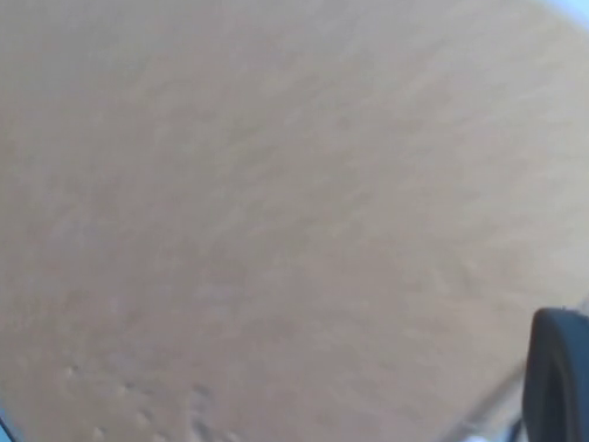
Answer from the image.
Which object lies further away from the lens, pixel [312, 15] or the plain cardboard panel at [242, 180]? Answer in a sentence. The more distant is pixel [312, 15].
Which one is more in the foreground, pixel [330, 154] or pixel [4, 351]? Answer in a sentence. Pixel [4, 351] is closer to the camera.
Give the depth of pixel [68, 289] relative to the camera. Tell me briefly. About 10.1 inches.
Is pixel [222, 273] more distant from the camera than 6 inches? yep
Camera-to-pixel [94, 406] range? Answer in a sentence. The camera is 9.1 inches from pixel [94, 406].
